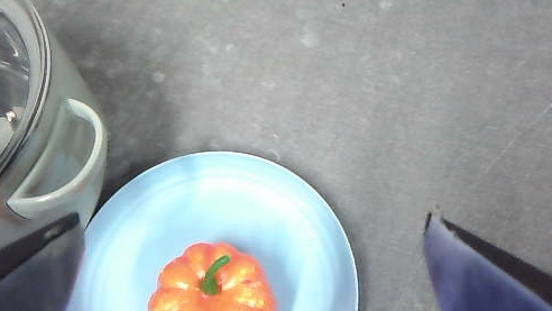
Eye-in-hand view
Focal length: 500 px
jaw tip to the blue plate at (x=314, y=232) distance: 25 cm
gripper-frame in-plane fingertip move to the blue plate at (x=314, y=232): 5 cm to the right, 14 cm down
